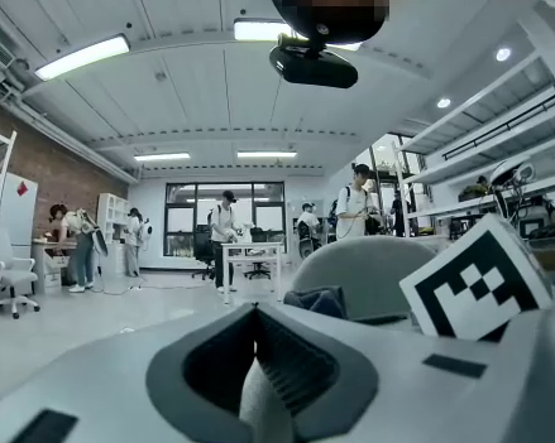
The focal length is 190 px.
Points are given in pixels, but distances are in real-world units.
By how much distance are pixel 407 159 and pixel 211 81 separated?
6.959 metres

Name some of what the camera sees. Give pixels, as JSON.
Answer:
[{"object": "cloth", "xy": [316, 301]}]

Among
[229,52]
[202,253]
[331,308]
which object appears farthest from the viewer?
[202,253]

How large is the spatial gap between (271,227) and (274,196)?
2.814ft

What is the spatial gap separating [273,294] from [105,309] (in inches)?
89.20

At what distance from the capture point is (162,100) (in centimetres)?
220.7

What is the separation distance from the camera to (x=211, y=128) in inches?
124.05

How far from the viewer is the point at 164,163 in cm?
413.0

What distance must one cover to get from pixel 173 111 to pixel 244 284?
327.5cm

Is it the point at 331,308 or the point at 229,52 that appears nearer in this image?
the point at 331,308

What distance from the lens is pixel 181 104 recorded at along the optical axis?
7.821ft

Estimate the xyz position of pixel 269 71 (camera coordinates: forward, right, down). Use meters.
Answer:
(2.018, -0.046, -1.908)

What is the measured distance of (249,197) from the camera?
4.966m

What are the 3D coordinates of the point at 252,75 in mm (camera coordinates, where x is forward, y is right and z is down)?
(2057, -280, -1901)

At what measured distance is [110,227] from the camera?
3453mm

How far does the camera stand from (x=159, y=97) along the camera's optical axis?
215.2cm

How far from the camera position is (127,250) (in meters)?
3.551

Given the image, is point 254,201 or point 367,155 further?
point 367,155
